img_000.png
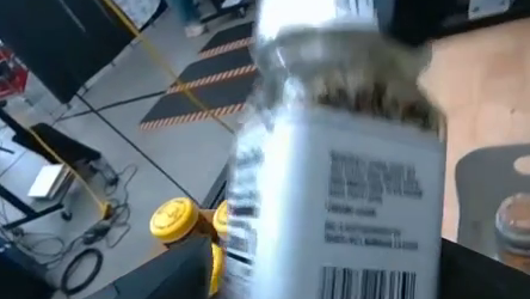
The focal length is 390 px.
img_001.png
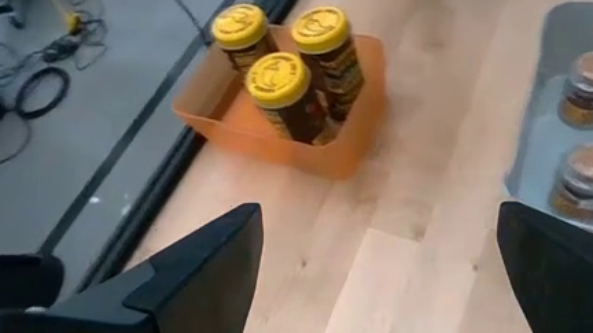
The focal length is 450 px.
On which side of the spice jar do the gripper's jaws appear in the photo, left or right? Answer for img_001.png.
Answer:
Left
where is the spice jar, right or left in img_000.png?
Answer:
Right
